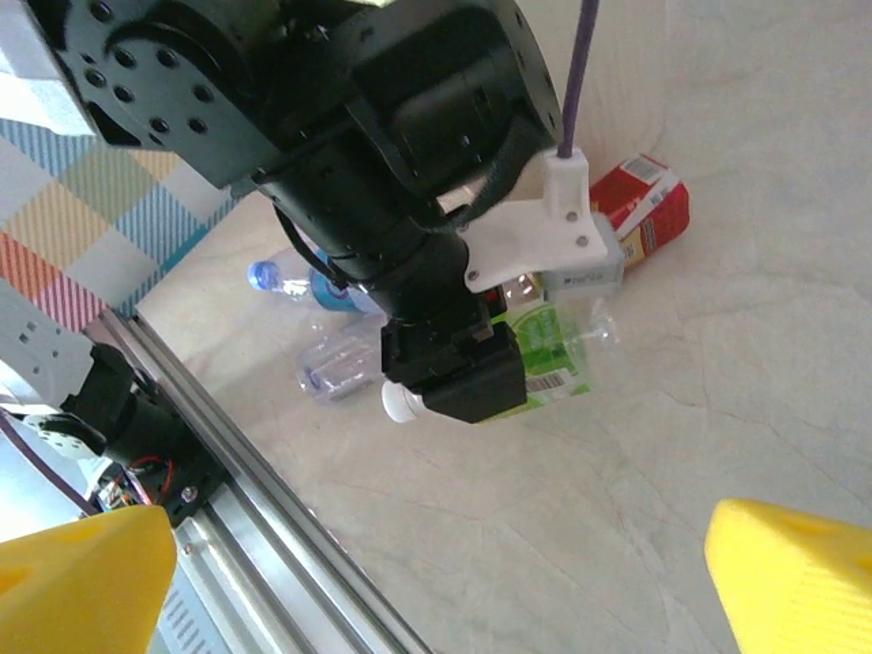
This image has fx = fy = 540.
**Question:** Which way along the left-right axis of the frame is the red-label bottle at 521,290 from the hand?
**Answer:** Right

**Question:** With a reach of 0.3 m from the fingertips, would the gripper be unable to touch the green-label bottle at 556,357 without moving the arm? Answer yes or no.
**Answer:** No

